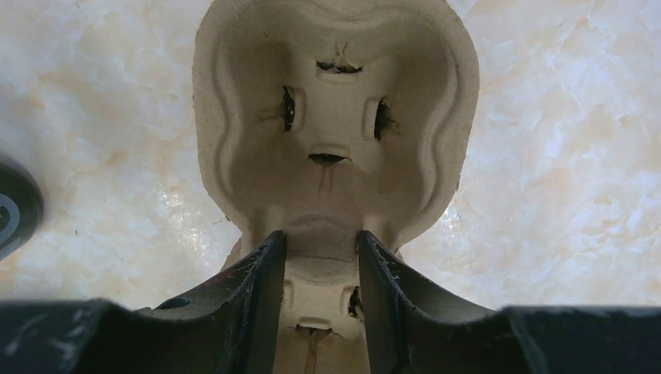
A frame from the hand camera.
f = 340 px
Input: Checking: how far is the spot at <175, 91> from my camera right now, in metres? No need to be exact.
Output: Around 0.21m.
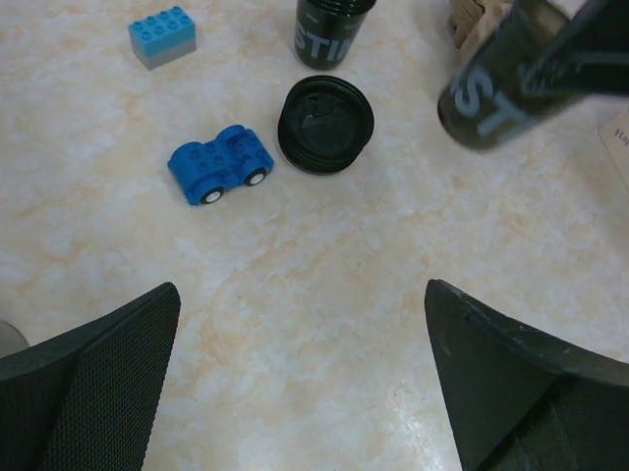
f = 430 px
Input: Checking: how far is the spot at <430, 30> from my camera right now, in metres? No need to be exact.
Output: Around 0.59m.
